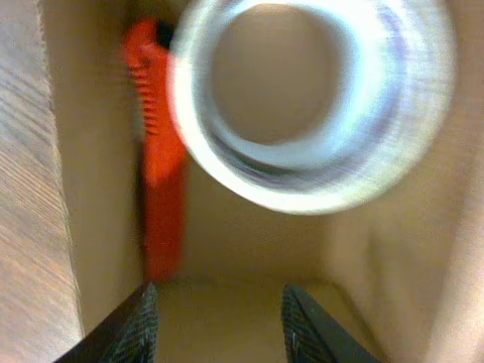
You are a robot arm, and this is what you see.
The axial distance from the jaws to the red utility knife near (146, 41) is 11.0 cm.
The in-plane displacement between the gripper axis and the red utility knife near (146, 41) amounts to 3.9 cm left and 6.6 cm up.
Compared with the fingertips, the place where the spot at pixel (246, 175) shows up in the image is higher.
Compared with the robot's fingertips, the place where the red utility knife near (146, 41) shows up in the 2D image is higher.
